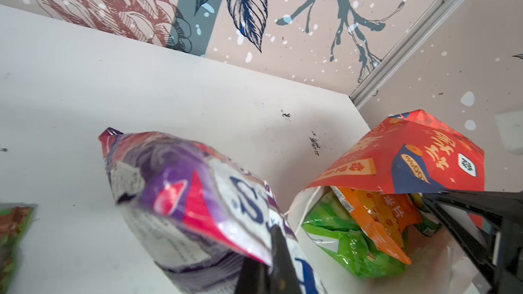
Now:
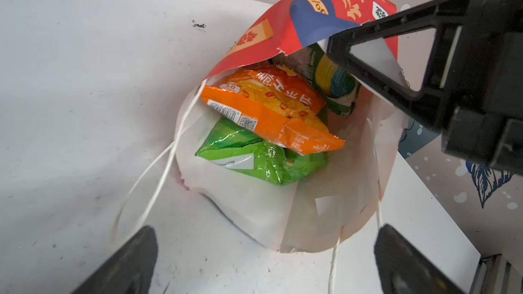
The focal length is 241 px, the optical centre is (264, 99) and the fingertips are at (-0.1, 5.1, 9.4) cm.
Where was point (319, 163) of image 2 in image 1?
[396, 269]
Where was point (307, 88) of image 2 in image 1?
[405, 202]
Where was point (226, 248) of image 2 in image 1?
out of view
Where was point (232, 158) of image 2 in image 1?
[322, 237]
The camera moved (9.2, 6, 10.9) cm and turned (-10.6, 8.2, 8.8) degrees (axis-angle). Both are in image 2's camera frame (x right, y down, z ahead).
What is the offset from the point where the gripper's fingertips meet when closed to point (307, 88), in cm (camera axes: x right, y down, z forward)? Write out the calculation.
Same point in image 1: (405, 202)
Lens distortion: small, but non-square pixels can throw off triangulation
Depth by eye ≈ 25.4 cm
Right of the camera = (x - centre x) · depth / focal length = (307 - 264) · 25.4 / 241 = 4.5 cm
Down from the camera = (y - centre y) · depth / focal length = (88 - 99) · 25.4 / 241 = -1.2 cm
From the fingertips = (right, down, depth) - fingertips = (4.5, -1.2, 25.4) - (-0.1, 5.1, 9.4) = (4.6, -6.3, 16.0) cm
Is that point where the fingertips would close? no
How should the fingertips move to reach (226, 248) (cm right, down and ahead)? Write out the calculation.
Same point in image 1: out of view, so can't triangulate
Depth by eye ≈ 24.4 cm
Right of the camera ≈ -3.9 cm
Down from the camera ≈ 14.1 cm
From the fingertips = (right, down, depth) - fingertips = (-3.9, 14.1, 24.4) - (-0.1, 5.1, 9.4) = (-3.8, 9.0, 15.0) cm
Is that point where the fingertips would close? no
